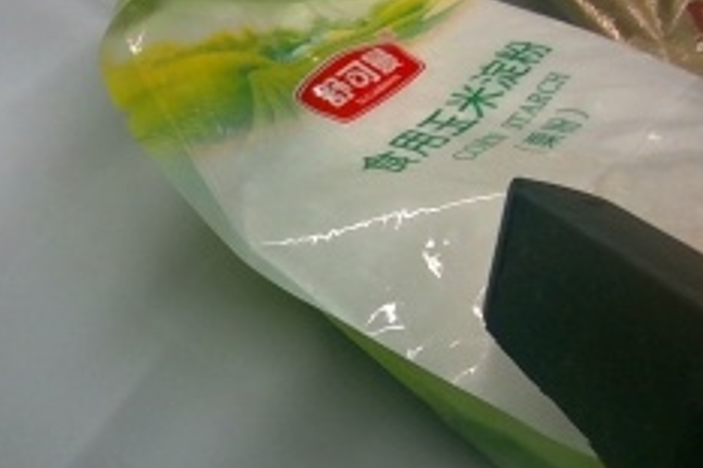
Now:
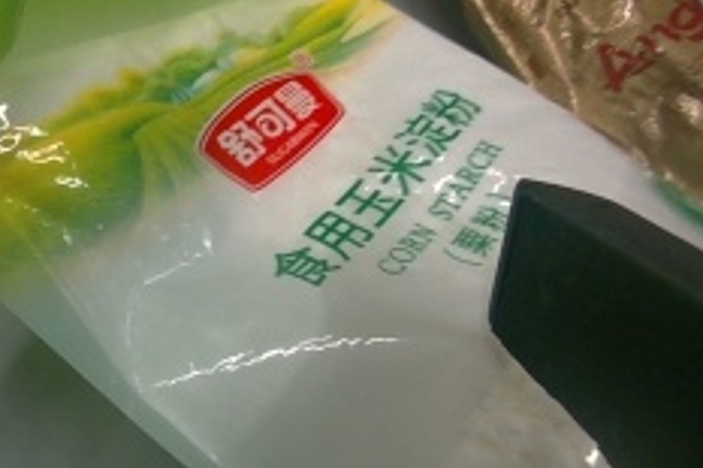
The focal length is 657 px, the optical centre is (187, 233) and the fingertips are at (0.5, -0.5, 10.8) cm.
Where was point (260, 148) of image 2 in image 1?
[349, 94]
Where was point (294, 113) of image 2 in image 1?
[379, 69]
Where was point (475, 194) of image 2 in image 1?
[544, 111]
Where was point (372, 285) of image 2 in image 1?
[448, 169]
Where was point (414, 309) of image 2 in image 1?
[486, 181]
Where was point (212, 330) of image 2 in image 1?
[310, 206]
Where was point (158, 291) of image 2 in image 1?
[266, 182]
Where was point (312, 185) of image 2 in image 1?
[395, 116]
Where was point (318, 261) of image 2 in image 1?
[400, 158]
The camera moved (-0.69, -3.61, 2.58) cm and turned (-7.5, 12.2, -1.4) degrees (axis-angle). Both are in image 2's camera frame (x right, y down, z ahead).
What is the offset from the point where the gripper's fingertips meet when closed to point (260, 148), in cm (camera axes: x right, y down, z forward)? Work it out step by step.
Match in image 1: (349, 94)
Lens distortion: small
Corrected for the turn = (349, 94) rotated by (7.5, -12.2, 1.4) degrees = (213, 9)
Disparity in y = 9 - 148 = -139 px
Pixels from centre = 9 - 233 = -224 px
Depth = (focal length * move down - pixels from centre * move ahead) / disparity = (657 * (-3.61) - (-224) * 2.58) / (-139) = (-2371.77 - (-577.92)) / (-139) = -1793.85 / (-139) = 12.9 cm
Right of the camera = (x - centre x) * depth / focal length = (260 - 187) * 12.9 / 657 = 1.4 cm
Down from the camera = (y - centre y) * depth / focal length = (148 - 233) * 12.9 / 657 = -1.7 cm
From the fingertips = (right, down, depth) - fingertips = (1.4, -1.7, 12.9) - (0.5, -0.5, 10.8) = (0.9, -1.2, 2.1) cm
Between the fingers? no
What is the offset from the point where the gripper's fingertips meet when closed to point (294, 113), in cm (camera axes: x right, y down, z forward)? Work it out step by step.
Match in image 1: (379, 69)
Lens distortion: small
Corrected for the turn = (379, 69) rotated by (7.5, -12.2, 1.4) degrees = (244, -15)
Disparity in y = -15 - 113 = -128 px
Pixels from centre = -15 - 233 = -248 px
Depth = (focal length * move down - pixels from centre * move ahead) / disparity = (657 * (-3.61) - (-248) * 2.58) / (-128) = (-2371.77 - (-639.84)) / (-128) = -1731.93 / (-128) = 13.5 cm
Right of the camera = (x - centre x) * depth / focal length = (294 - 187) * 13.5 / 657 = 2.2 cm
Down from the camera = (y - centre y) * depth / focal length = (113 - 233) * 13.5 / 657 = -2.5 cm
From the fingertips = (right, down, depth) - fingertips = (2.2, -2.5, 13.5) - (0.5, -0.5, 10.8) = (1.7, -2.0, 2.7) cm
Between the fingers? no
